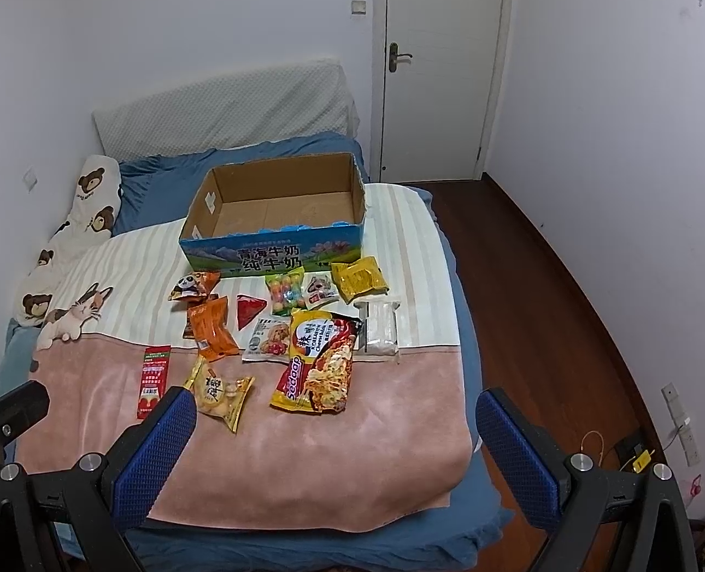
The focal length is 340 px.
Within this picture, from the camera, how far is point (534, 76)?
4.930 feet

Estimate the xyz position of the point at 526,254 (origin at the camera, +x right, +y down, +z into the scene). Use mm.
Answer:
(1052, -196, 1846)

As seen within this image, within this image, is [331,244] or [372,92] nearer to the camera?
[331,244]

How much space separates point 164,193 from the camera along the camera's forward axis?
1.359 meters

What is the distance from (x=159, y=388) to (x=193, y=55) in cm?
174.9

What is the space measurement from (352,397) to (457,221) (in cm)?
181.6

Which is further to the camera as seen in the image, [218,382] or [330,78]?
[330,78]

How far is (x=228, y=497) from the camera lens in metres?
0.331

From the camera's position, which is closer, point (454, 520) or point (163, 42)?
point (454, 520)

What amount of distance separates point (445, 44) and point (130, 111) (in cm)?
184.8

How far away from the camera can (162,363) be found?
0.428m

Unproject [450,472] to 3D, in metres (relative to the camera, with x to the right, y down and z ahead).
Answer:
(0.126, 0.233, 0.364)

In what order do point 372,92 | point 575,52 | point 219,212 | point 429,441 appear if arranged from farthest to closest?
point 372,92 > point 575,52 > point 219,212 > point 429,441

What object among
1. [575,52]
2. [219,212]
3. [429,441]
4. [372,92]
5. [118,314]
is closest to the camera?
[429,441]

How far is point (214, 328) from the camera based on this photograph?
1.541 ft

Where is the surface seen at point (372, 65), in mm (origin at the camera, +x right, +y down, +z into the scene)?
(129, -1258, 1627)

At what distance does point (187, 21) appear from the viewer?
3.864 ft

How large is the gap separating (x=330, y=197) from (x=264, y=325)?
0.321m

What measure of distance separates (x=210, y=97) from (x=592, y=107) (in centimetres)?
198.1

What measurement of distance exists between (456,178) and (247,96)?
5.163ft

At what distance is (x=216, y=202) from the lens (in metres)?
0.637

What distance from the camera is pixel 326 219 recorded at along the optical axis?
626 mm

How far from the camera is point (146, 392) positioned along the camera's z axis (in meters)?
0.396
